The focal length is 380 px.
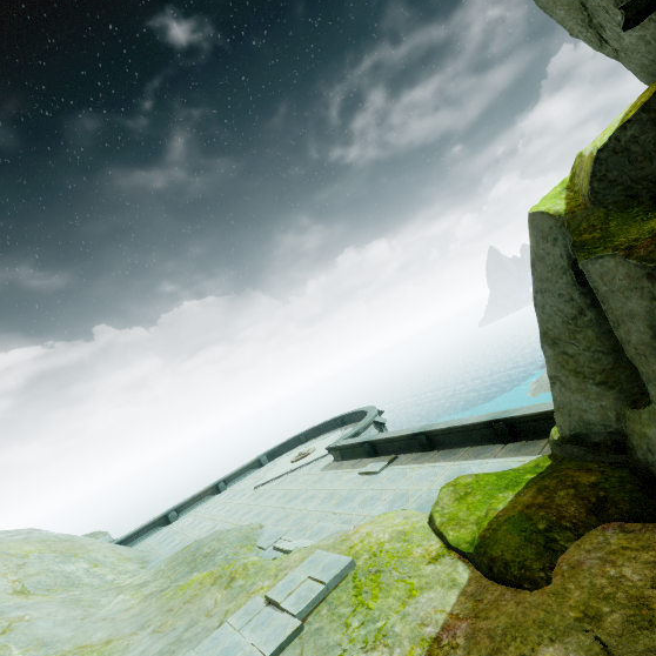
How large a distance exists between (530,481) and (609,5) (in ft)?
26.0

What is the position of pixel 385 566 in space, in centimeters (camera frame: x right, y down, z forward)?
(119, 491, 776)

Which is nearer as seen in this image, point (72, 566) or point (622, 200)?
point (622, 200)

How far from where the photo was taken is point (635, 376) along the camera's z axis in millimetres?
6639

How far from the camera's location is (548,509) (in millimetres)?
6580

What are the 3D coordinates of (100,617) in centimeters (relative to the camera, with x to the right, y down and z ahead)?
(-714, 914, 1211)

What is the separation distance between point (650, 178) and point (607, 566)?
602 centimetres

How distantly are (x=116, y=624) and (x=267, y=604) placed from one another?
6.23 metres

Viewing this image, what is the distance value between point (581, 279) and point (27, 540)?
26191 millimetres

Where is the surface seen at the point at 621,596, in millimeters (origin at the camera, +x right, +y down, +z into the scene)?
(3672, 3358, 4621)

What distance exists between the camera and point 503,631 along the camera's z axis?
497 centimetres

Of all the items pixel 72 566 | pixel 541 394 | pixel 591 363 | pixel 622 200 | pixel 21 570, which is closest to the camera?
pixel 622 200

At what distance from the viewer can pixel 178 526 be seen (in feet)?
79.5

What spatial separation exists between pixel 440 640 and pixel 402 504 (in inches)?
250

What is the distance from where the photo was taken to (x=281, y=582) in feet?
28.7

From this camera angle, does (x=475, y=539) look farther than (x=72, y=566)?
No

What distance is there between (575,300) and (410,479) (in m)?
8.56

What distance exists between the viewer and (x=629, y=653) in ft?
13.0

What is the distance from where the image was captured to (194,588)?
11572 mm

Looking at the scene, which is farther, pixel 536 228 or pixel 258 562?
pixel 258 562

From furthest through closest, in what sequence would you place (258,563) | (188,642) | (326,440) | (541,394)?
(541,394), (326,440), (258,563), (188,642)

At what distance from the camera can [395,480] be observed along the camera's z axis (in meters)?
13.8

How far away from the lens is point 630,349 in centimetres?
595
